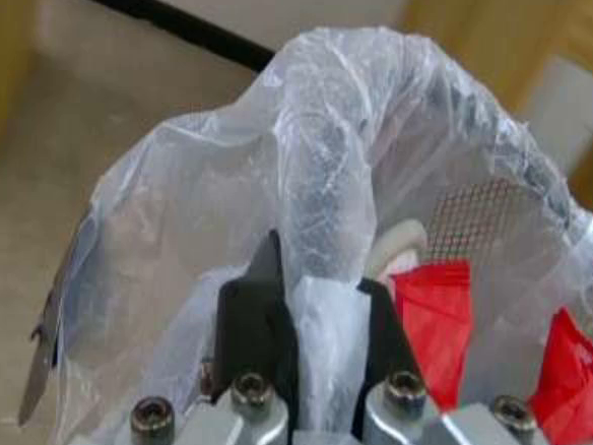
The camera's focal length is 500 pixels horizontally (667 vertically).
Q1. does the spot at (325, 64) sit closer to the lens than the spot at (544, 210) does
A1. Yes

Q2. does the spot at (42, 283) sit closer to the lens than the spot at (508, 134) does
A2. No

Q3. does the spot at (434, 237) sit closer to the lens than the spot at (350, 426) does
A3. No

